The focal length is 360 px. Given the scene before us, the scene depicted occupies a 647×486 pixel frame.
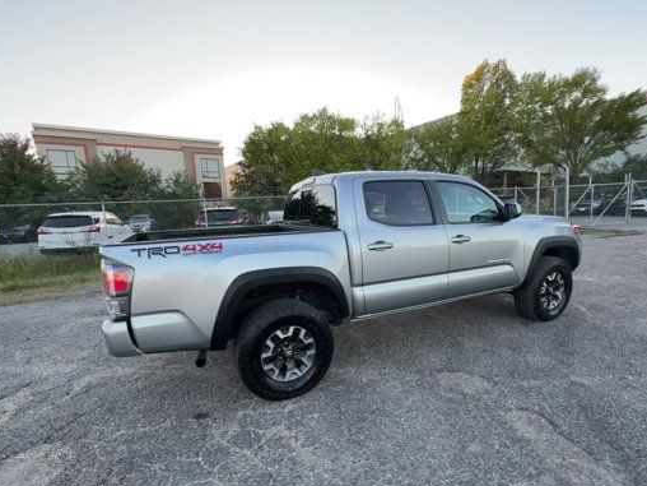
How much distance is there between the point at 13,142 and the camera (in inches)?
860

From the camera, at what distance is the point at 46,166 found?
926 inches

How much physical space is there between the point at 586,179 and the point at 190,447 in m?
36.0

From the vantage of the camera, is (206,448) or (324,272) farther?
(324,272)

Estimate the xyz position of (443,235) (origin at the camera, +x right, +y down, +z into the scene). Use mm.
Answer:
(1239, -70, 3772)

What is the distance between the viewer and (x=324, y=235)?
3204 millimetres

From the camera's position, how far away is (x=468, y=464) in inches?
85.0

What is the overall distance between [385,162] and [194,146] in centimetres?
2826

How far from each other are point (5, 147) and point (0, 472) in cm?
2650

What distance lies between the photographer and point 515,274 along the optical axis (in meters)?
4.29

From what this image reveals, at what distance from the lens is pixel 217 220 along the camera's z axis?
41.6 ft

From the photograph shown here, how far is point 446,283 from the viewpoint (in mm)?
3801

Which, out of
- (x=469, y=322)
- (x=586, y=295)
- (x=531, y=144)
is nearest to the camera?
(x=469, y=322)

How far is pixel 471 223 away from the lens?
4047 millimetres

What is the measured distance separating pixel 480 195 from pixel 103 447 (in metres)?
4.31

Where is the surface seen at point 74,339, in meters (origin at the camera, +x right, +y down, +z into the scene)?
(-3.12, 1.22, 4.45)

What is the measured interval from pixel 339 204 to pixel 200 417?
7.02ft

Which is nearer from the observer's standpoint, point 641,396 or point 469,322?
point 641,396

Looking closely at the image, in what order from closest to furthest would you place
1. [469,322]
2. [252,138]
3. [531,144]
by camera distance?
[469,322] < [531,144] < [252,138]

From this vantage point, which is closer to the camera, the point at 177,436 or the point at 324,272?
the point at 177,436

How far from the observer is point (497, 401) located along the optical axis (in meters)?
2.84

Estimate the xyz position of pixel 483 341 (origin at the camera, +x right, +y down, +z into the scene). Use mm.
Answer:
(1780, 1100, 4009)

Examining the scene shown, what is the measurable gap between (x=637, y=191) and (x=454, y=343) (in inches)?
966
